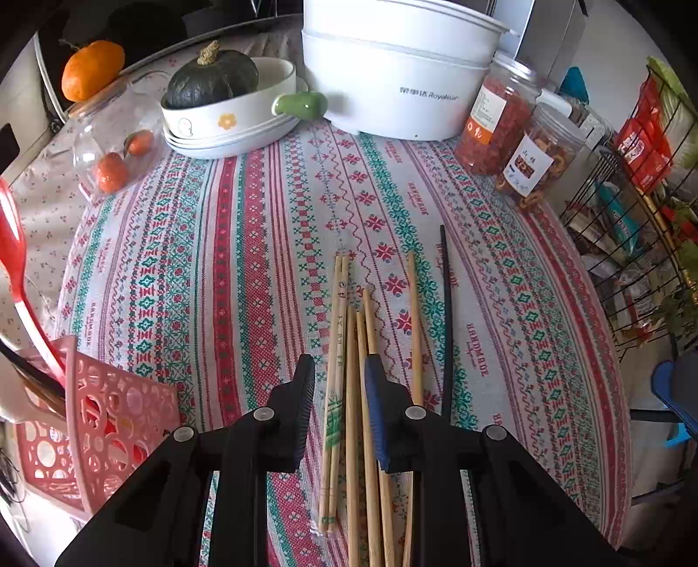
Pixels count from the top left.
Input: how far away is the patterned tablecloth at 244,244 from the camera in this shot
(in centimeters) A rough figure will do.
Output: Approximately 20 cm.
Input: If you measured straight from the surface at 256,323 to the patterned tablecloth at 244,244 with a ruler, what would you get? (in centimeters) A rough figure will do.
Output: Approximately 7 cm.
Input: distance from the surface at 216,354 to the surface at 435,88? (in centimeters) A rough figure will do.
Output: Approximately 30 cm.
